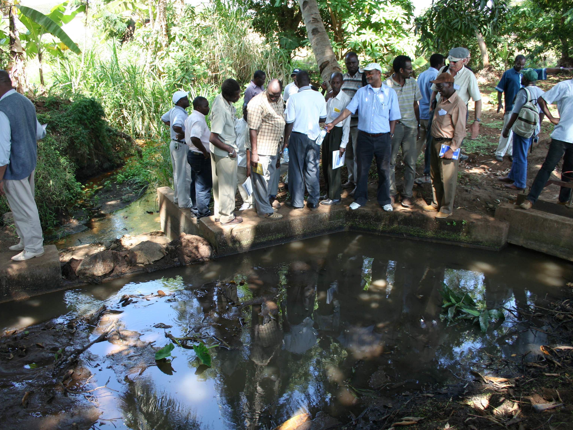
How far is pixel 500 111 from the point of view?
10.6 m

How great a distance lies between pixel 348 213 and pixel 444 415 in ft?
11.7

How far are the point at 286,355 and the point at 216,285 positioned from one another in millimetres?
1421

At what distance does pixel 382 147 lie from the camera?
226 inches

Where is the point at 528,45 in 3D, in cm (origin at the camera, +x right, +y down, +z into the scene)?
(883, -618, 1549)

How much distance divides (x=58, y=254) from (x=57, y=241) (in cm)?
178

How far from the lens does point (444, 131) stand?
5.44 meters

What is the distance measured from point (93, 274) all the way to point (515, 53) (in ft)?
54.0

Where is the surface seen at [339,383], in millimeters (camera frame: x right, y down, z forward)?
(401, 1273, 3181)

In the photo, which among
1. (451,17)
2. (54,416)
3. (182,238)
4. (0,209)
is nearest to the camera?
(54,416)

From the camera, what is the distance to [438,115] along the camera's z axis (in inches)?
216

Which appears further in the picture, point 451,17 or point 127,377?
point 451,17

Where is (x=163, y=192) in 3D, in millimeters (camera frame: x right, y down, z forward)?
(-1971, -364, 6658)

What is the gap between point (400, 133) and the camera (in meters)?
6.04

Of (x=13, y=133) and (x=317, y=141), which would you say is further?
(x=317, y=141)

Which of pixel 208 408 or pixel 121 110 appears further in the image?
pixel 121 110

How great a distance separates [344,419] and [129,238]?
3.94 m

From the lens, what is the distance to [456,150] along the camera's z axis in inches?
213

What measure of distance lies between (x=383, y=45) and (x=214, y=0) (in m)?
5.30

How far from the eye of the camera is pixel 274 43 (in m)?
12.4

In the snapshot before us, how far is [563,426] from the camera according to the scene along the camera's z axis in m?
2.61

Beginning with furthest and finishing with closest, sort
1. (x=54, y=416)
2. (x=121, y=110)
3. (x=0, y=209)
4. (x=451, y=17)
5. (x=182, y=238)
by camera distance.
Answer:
1. (x=121, y=110)
2. (x=451, y=17)
3. (x=0, y=209)
4. (x=182, y=238)
5. (x=54, y=416)

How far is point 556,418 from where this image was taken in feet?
8.86
